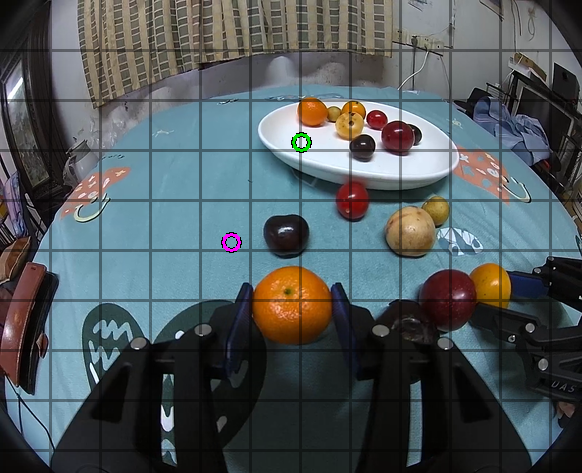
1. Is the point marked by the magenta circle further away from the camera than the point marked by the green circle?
No
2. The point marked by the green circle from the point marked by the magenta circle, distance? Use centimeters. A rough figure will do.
Approximately 17 cm
